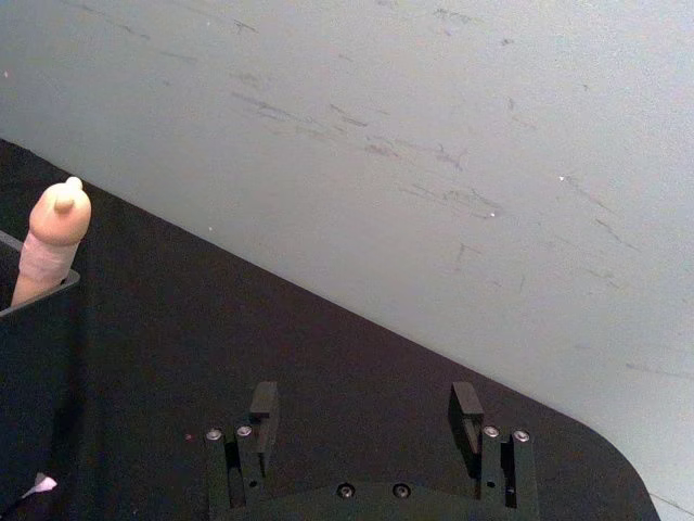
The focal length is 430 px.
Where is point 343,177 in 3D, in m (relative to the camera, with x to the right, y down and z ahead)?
(-0.001, -0.080, 0.410)

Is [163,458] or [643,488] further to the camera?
[643,488]

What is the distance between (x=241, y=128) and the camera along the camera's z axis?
42.2cm

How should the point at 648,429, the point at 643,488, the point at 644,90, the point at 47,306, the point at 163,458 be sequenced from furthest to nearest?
1. the point at 648,429
2. the point at 643,488
3. the point at 644,90
4. the point at 163,458
5. the point at 47,306

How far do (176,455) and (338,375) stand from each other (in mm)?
143

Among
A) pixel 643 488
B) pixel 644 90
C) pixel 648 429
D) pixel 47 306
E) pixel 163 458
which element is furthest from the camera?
pixel 648 429

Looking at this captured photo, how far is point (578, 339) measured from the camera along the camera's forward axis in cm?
40.2

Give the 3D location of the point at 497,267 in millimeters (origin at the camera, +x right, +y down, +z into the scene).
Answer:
(143, 6, 400)

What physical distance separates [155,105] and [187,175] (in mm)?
76

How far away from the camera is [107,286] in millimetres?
349

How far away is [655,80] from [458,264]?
207 millimetres

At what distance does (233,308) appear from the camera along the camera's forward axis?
14.96 inches

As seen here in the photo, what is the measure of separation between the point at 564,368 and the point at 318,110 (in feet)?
1.13

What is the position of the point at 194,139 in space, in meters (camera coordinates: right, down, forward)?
(-0.155, -0.125, 0.440)

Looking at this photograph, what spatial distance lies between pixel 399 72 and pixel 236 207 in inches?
8.38

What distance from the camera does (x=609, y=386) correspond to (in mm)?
411

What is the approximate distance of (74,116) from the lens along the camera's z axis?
18.54 inches

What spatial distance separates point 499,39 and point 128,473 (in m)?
0.39

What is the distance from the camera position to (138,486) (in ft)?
0.76

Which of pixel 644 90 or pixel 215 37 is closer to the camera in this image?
pixel 644 90

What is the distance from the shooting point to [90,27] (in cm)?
42.8

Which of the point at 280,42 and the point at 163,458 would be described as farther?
the point at 280,42

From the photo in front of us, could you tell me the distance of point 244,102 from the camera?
41.1cm
